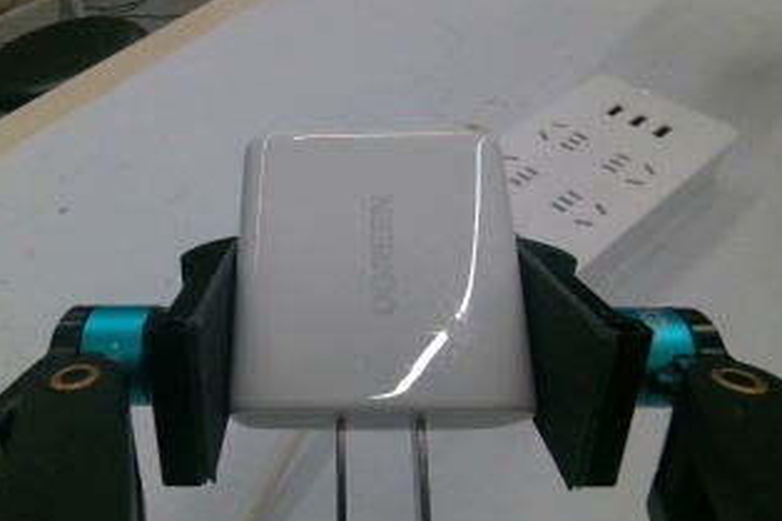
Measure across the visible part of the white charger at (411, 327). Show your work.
True size ≈ 4.9 cm
Endpoints: (235, 327), (524, 327)
Size in the image = 524 - 235 = 289 px
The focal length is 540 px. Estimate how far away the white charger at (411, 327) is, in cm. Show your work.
Distance from the camera = focal length · true size / size in the image = 540 · 4.9 / 289 = 9.2 cm
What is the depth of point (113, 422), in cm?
6.2
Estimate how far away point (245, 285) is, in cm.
9.5
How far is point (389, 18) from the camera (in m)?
0.47
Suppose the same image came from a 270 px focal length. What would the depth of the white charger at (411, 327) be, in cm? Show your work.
Distance from the camera = focal length · true size / size in the image = 270 · 4.9 / 289 = 4.6 cm
